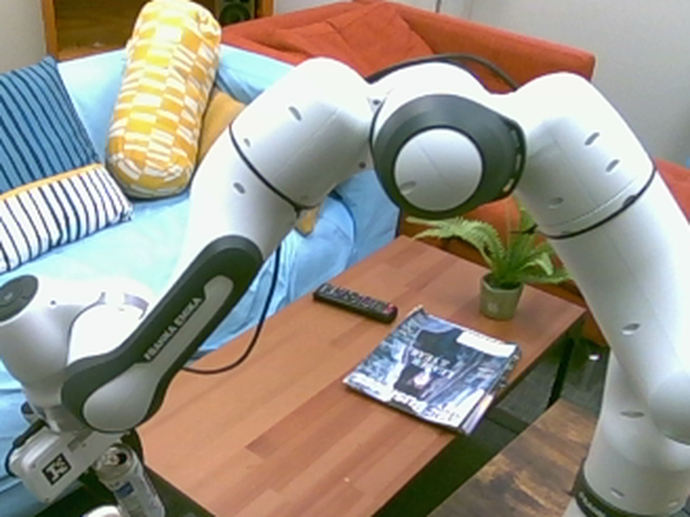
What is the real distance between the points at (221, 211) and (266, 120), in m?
0.088
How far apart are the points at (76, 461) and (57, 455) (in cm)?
3.0
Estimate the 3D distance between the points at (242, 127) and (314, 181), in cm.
8.1
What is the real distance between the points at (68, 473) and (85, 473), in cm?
3.3
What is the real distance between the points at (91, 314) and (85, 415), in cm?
10.9
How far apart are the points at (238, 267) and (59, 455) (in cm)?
36.4
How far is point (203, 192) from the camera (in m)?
0.766
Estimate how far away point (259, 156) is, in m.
0.733
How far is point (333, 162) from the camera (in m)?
0.733
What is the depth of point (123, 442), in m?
1.042
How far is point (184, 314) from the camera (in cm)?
76.5
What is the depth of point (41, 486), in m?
0.961
